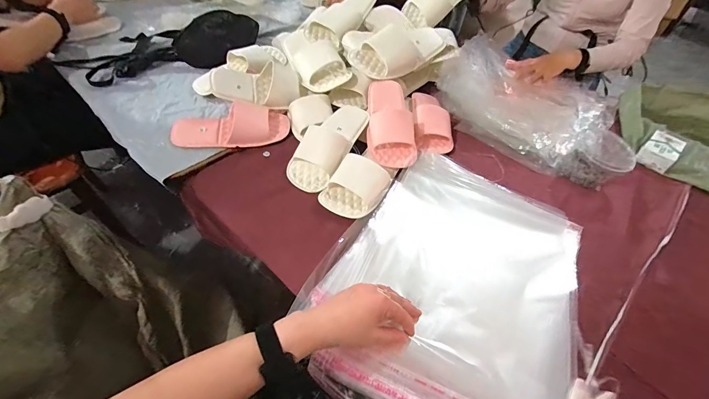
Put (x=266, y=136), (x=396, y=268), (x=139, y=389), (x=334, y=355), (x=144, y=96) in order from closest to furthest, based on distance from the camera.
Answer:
(x=139, y=389) → (x=334, y=355) → (x=396, y=268) → (x=266, y=136) → (x=144, y=96)

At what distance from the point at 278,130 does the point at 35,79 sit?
71.0cm

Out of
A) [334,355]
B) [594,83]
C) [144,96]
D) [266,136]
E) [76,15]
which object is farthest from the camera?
[594,83]

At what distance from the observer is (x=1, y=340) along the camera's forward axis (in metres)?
0.562

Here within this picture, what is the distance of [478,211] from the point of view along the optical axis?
0.625 m

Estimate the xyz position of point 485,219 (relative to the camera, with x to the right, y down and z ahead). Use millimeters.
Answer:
(241, 36, 616)

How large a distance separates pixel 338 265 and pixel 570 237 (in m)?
0.421

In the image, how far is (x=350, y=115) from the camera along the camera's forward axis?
734 mm

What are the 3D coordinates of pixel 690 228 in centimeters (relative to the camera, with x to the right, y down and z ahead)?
(66.4, 5.8, 66.1)

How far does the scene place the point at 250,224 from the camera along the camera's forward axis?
0.573 meters

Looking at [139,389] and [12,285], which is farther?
[12,285]

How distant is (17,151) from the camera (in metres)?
1.007

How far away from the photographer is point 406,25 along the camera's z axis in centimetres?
85.3

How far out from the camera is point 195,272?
854mm

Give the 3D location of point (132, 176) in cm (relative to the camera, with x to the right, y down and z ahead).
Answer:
(-106.2, -11.0, 160.1)

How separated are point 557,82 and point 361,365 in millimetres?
1023

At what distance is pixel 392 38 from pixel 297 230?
1.695ft

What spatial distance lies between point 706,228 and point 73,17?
1548 millimetres

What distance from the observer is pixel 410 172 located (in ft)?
2.192

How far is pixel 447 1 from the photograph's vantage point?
0.921 metres

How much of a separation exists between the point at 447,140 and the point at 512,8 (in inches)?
84.60

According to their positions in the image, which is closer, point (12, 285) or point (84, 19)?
point (12, 285)

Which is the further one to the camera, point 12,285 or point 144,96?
point 144,96
